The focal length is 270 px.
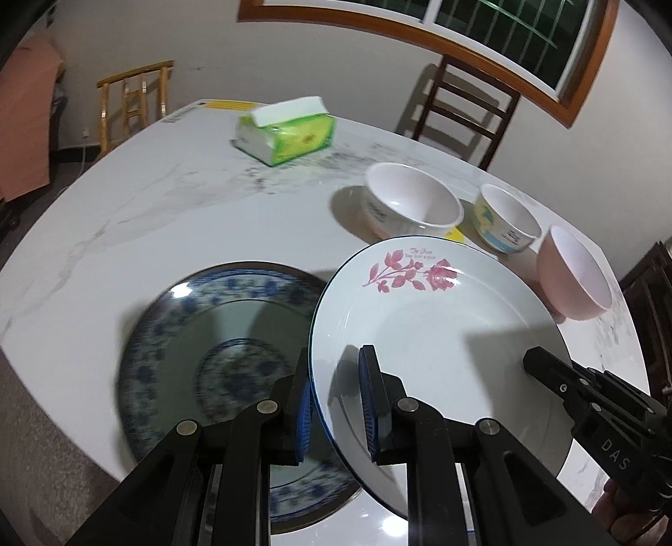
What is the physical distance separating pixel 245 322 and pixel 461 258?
164 mm

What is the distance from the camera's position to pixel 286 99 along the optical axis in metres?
0.983

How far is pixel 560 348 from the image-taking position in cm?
12.9

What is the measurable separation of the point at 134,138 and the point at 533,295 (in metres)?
0.674

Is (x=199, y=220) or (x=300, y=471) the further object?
(x=199, y=220)

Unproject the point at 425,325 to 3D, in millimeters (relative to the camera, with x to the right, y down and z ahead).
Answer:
(53, 31, 152)

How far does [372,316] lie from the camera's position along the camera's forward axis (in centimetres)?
14.4

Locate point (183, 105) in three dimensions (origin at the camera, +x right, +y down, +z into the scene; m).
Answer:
(-0.769, -0.858, 1.001)

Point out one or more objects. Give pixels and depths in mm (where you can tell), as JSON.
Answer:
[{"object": "marble table", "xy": [210, 216], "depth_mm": 278}, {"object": "white bowl", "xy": [411, 203], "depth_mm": 329}, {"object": "blue-patterned plate", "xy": [201, 339], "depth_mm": 179}, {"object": "green tissue pack", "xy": [284, 129], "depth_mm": 337}, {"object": "pink rose", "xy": [442, 275], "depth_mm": 169}, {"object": "light wooden chair", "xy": [135, 103]}]

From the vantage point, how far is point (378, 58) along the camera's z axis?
80.3 centimetres

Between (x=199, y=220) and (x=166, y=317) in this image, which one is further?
(x=199, y=220)

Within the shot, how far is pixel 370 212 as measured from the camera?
0.266 meters

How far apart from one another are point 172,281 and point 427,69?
1.129 metres

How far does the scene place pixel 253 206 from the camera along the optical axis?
0.300 m

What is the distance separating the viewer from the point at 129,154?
13.65 inches

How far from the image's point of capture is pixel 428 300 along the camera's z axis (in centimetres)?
16.3

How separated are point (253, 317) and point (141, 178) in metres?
0.308

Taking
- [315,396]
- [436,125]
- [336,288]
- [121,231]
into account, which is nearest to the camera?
[315,396]
